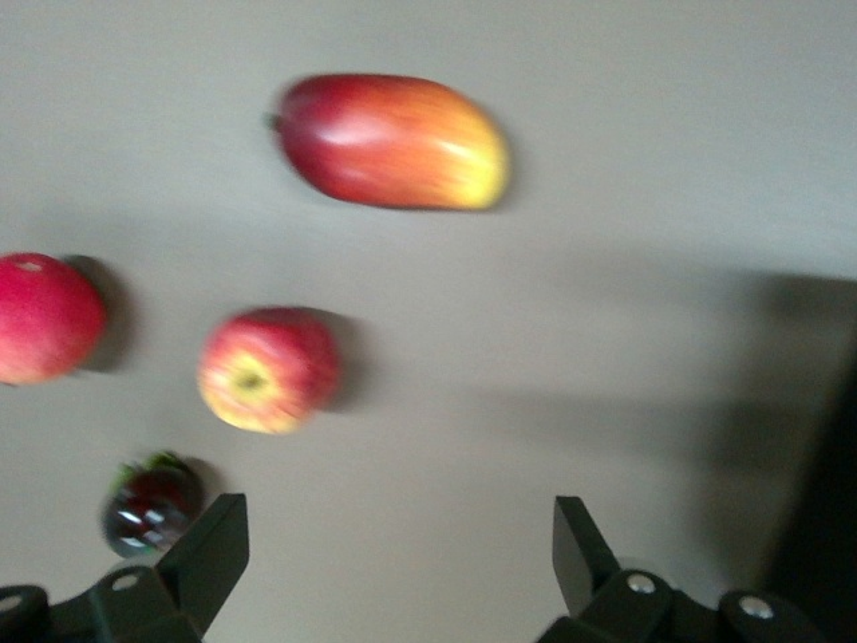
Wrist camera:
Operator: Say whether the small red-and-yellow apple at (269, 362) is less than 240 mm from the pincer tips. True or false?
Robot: true
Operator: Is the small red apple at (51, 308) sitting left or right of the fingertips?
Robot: left
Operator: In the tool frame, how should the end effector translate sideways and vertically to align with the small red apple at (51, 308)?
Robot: left by 8.3 in; up by 2.4 in
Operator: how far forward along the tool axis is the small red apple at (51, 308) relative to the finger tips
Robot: 5.5 in
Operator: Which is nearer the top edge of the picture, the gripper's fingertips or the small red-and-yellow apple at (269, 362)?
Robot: the small red-and-yellow apple at (269, 362)
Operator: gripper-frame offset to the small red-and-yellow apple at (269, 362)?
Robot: left by 2.9 in; up by 1.4 in; forward by 4.2 in
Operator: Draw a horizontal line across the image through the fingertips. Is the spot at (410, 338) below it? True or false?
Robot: false
